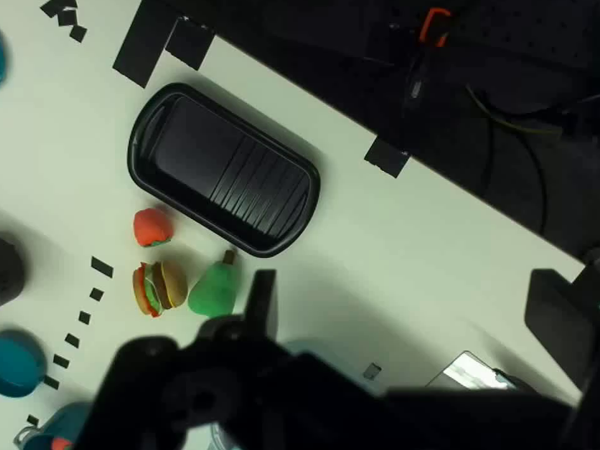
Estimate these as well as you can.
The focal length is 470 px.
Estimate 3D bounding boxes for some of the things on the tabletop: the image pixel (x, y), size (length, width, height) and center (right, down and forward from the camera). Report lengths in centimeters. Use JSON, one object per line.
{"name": "black rectangular tray", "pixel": [197, 157], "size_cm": [26.1, 15.5, 2.3], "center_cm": [-10.4, -7.1, 64.1]}
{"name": "red toy tomato", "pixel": [152, 227], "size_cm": [4.8, 4.7, 4.6], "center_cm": [-20.4, 0.0, 67.0]}
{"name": "toy hamburger", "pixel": [159, 287], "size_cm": [7.4, 5.4, 6.7], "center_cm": [-20.1, 8.5, 68.6]}

